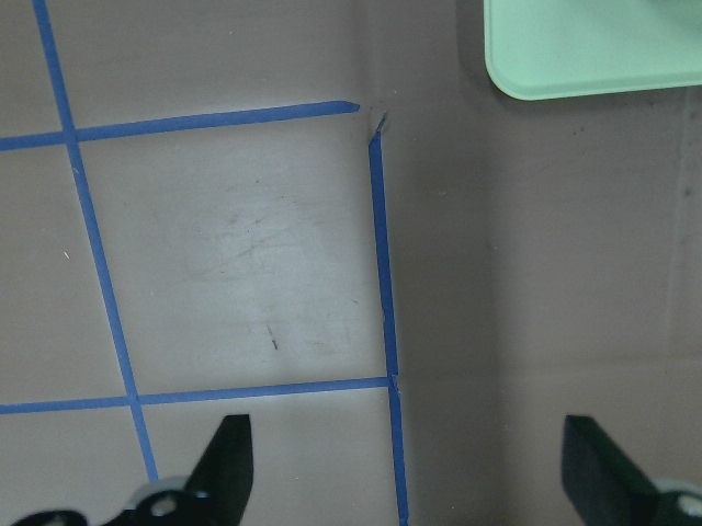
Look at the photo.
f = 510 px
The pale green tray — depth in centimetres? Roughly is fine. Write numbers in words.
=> Thirty-eight centimetres
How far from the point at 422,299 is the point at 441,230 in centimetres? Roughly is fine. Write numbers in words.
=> Six centimetres
